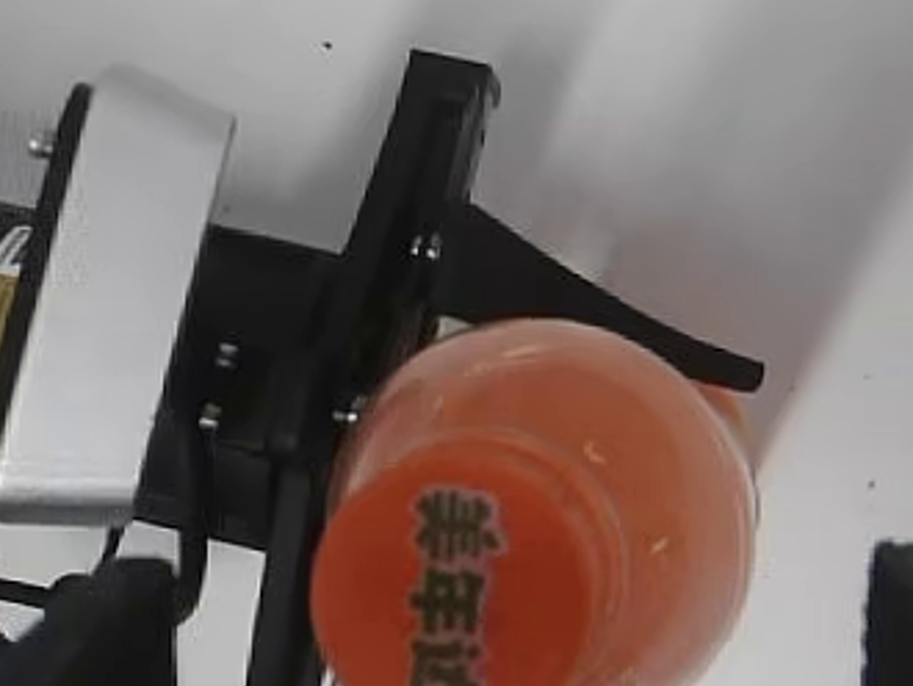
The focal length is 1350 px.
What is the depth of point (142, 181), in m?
0.211
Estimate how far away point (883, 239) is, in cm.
35.3
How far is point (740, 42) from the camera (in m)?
0.358
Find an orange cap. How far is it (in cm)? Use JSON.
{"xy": [455, 587], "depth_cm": 13.1}
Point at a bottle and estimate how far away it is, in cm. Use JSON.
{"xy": [535, 560], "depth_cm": 13.1}
